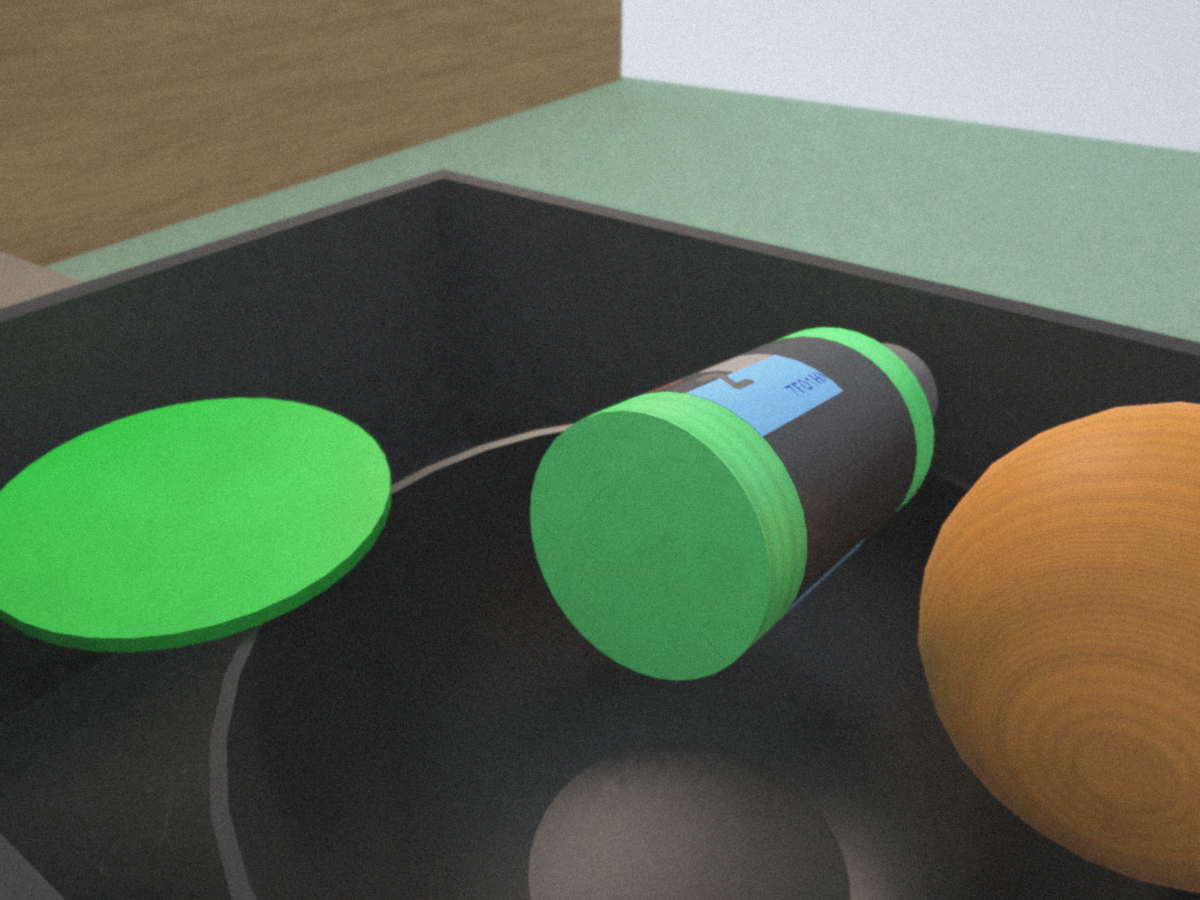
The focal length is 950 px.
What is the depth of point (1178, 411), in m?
0.146
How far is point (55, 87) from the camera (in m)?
2.571
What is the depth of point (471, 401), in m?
0.411
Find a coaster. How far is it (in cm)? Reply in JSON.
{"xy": [187, 523], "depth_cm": 22.9}
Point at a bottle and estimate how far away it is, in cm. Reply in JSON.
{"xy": [728, 495], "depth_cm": 15.8}
